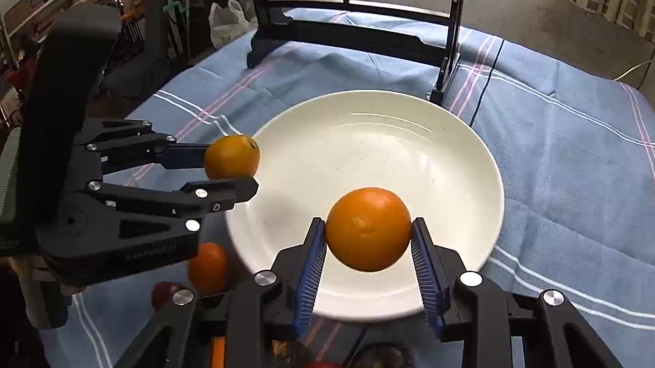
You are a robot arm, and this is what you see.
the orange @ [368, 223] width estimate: 4 cm
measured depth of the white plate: 31 cm
